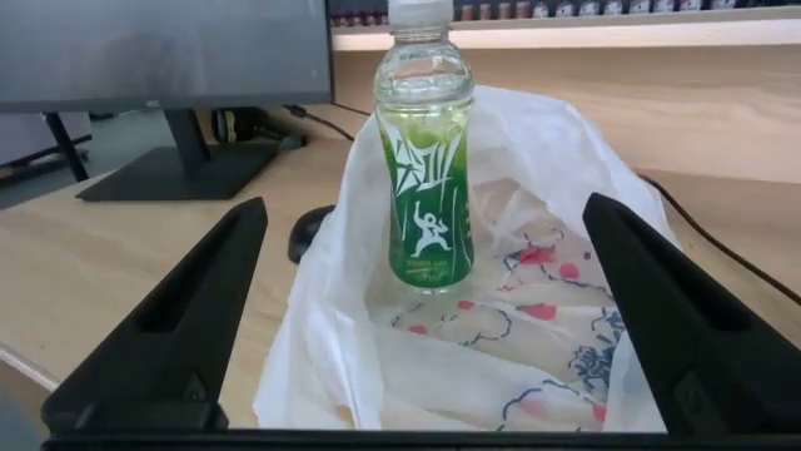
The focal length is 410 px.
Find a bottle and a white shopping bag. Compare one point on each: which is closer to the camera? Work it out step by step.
Bottle: pixel (423, 77), depth ≈ 25.4 cm
White shopping bag: pixel (482, 357), depth ≈ 28.0 cm
Depths: 25.4 < 28.0
Closer to the camera: bottle
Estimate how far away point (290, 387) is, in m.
0.23
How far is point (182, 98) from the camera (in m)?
0.55
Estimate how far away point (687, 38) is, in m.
0.36
